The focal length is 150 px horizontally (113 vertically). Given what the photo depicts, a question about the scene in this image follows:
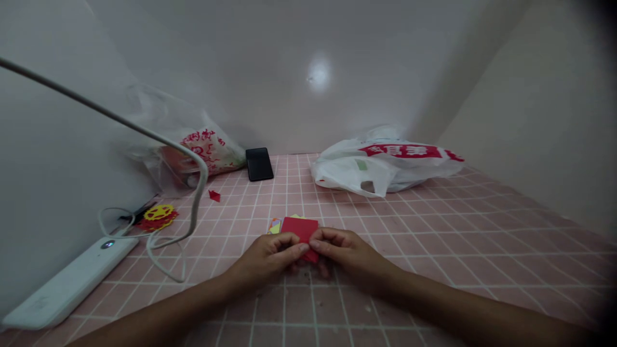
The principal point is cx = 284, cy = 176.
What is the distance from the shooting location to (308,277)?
0.233 m

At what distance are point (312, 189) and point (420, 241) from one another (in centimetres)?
24.5

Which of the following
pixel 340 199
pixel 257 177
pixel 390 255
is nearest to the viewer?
pixel 390 255

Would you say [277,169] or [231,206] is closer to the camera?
[231,206]

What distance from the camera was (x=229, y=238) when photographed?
30.5 centimetres

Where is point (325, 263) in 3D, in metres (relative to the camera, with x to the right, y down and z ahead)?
(0.062, 0.175, 0.228)

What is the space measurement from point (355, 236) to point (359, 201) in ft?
0.551

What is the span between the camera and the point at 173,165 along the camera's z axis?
1.300 feet

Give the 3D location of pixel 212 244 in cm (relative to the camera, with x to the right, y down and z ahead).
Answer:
(-14.4, 17.9, 29.9)

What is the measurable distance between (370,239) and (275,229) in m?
0.182

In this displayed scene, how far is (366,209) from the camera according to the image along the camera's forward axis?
34.1 centimetres

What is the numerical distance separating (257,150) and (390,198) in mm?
438

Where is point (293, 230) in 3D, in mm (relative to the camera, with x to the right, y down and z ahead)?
(17, 143, 301)

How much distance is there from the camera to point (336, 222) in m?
0.319

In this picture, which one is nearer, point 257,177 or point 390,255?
point 390,255

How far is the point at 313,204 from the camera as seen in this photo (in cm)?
36.5

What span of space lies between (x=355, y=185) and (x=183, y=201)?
0.451 meters

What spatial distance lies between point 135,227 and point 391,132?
2.619 ft

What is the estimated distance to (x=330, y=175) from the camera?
31.7 centimetres

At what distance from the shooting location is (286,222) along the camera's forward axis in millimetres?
320

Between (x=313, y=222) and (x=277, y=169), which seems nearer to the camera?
(x=313, y=222)

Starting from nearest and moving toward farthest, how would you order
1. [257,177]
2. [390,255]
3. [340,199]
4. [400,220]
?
[390,255]
[400,220]
[340,199]
[257,177]

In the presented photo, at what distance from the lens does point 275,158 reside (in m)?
0.591
